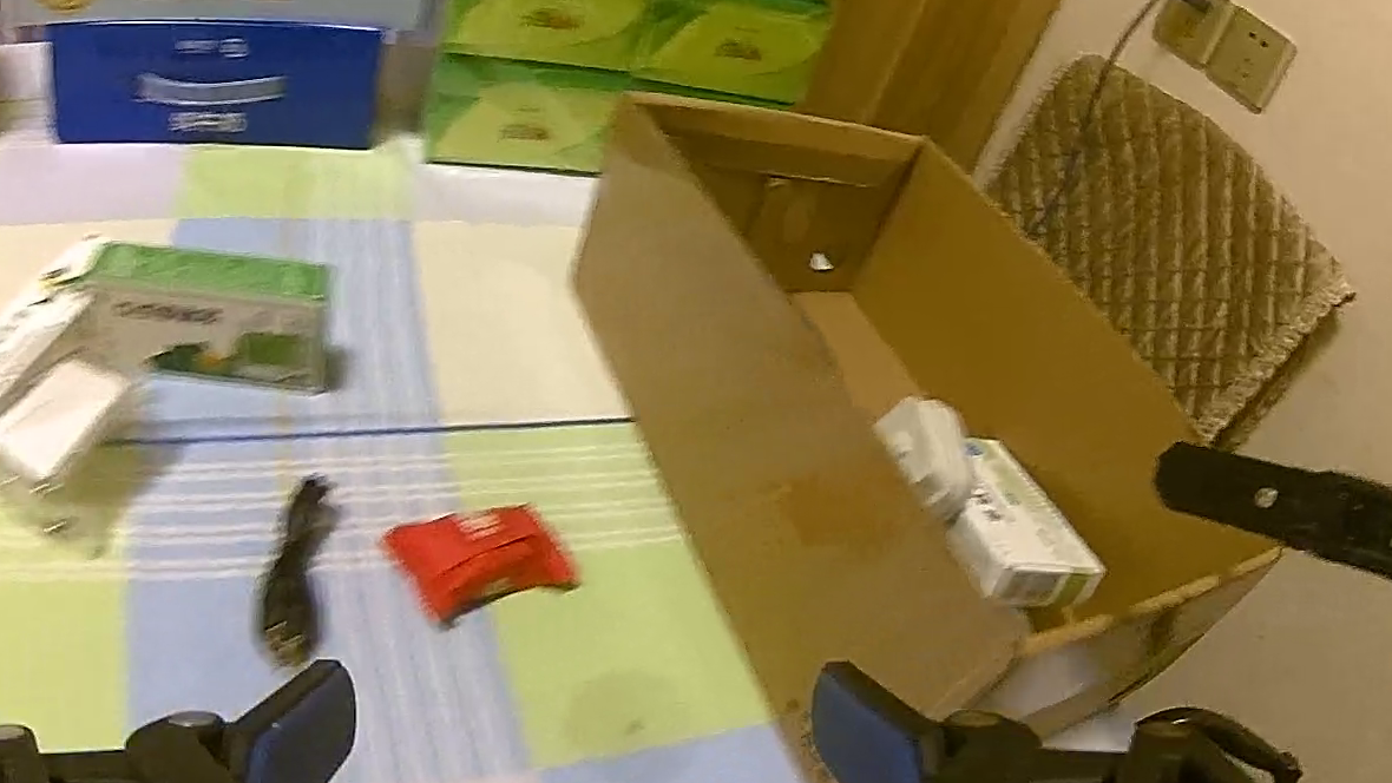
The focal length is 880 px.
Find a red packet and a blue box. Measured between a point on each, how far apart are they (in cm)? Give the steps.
Red packet: pixel (465, 557), depth ≈ 34.8 cm
Blue box: pixel (223, 84), depth ≈ 49.3 cm
Gap across the image ≈ 33.7 cm
Depth gap = 49.3 − 34.8 = 14.5 cm
Straight-line distance = √(gap across the image² + depth gap²) = √(33.7² + 14.5²) = 36.7 cm
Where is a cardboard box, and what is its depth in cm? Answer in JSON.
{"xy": [819, 232], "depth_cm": 54.3}
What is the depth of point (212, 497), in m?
0.356
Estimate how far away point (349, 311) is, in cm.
45.6
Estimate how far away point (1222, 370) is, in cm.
67.5
